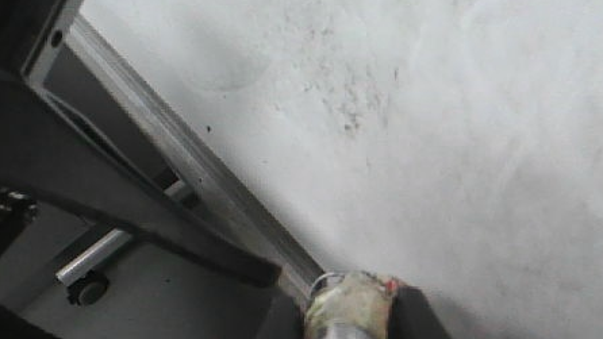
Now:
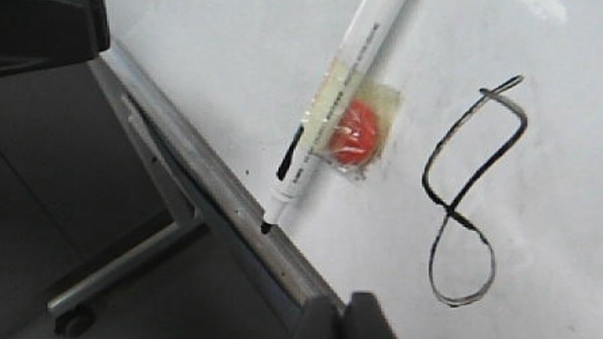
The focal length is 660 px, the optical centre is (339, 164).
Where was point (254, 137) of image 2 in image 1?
[213, 82]
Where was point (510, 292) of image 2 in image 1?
[582, 281]
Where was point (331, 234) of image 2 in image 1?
[321, 205]
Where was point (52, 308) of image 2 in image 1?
[62, 277]
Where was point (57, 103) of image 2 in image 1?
hidden
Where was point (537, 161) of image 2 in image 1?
out of view
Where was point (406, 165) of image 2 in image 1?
[413, 104]
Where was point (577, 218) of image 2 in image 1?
out of view
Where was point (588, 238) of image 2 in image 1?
out of view
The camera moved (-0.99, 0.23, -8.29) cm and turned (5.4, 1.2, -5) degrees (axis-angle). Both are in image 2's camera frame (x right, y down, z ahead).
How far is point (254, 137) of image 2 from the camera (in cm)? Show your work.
Match in image 1: (213, 82)
Lens distortion: small
Corrected for the turn = (213, 82) rotated by (-5.4, -1.2, 5) degrees = (205, 133)
Disparity in x = 205 - 254 = -49 px
Pixels from centre = 205 - 339 = -134 px
Depth = (focal length * move right - pixels from centre * move ahead) / disparity = (660 * (-0.99) - (-134) * (-8.29)) / (-49) = (-653.4 - 1110.86) / (-49) = -1764.26 / (-49) = 36.0 cm
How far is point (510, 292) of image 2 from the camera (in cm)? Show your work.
Match in image 1: (582, 281)
Lens distortion: small
Corrected for the turn = (582, 281) rotated by (-5.4, -1.2, 5) degrees = (558, 366)
Disparity in y = 366 - 292 = 74 px
Pixels from centre = 366 - 164 = 202 px
Depth = (focal length * move down - pixels from centre * move ahead) / disparity = (660 * 0.23 - 202 * (-8.29)) / 74 = (151.8 - (-1674.58)) / 74 = 1826.38 / 74 = 24.7 cm
